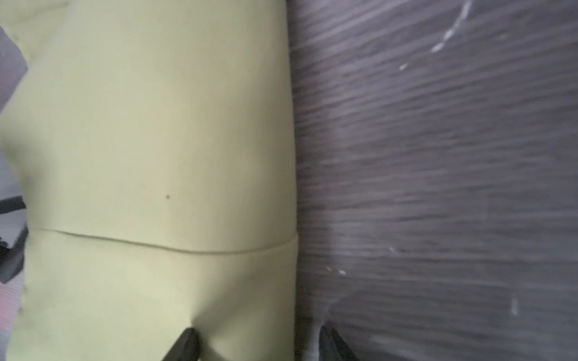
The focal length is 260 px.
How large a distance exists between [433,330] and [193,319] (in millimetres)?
78

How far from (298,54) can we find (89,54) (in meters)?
0.078

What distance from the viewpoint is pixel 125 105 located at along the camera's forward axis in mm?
86

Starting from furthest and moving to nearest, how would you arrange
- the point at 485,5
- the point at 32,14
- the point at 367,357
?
the point at 32,14 > the point at 367,357 > the point at 485,5

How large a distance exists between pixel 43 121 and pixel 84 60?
0.153 ft

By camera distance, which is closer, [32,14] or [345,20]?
[345,20]

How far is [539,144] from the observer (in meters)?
0.066

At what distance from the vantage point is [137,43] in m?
0.081

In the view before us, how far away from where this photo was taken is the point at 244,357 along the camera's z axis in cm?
8.5

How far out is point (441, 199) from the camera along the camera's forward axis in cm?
7.5

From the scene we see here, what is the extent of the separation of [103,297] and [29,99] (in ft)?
0.323

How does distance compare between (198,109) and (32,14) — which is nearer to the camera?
(198,109)

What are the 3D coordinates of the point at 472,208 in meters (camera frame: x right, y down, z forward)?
(0.047, 0.007, 0.073)

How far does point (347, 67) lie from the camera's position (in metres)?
0.081

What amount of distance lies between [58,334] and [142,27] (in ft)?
0.539

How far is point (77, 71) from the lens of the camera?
9.7 centimetres

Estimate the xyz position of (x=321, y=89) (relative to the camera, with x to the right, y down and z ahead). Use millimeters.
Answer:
(10, -27, 85)

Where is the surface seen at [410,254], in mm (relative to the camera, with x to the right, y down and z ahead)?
(35, 21, 80)

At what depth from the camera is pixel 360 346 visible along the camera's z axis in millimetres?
90

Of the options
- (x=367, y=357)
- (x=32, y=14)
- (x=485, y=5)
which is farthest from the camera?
(x=32, y=14)

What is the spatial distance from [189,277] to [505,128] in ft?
0.329

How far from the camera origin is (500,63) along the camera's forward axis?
6.7cm
